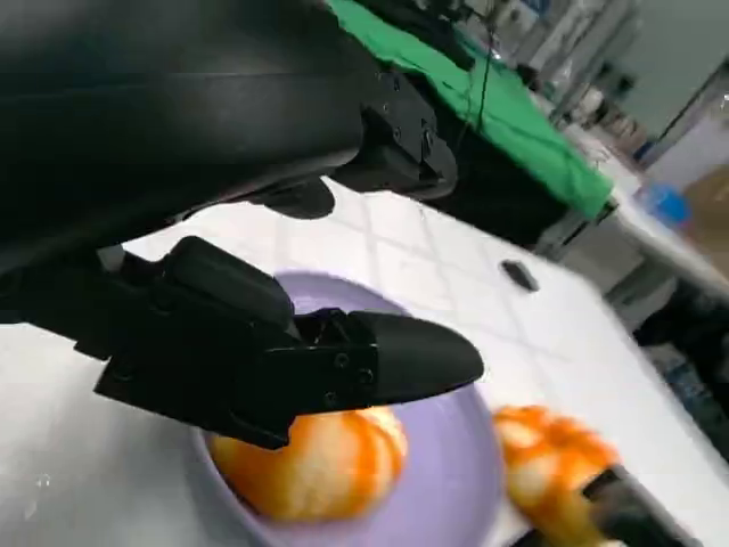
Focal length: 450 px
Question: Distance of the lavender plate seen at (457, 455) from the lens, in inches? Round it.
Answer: 11

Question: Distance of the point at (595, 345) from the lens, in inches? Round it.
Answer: 22

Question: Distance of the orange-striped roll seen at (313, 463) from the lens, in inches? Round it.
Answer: 8

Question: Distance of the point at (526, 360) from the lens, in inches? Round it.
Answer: 18

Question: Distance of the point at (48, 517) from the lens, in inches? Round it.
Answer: 7

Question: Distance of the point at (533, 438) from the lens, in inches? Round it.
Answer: 12

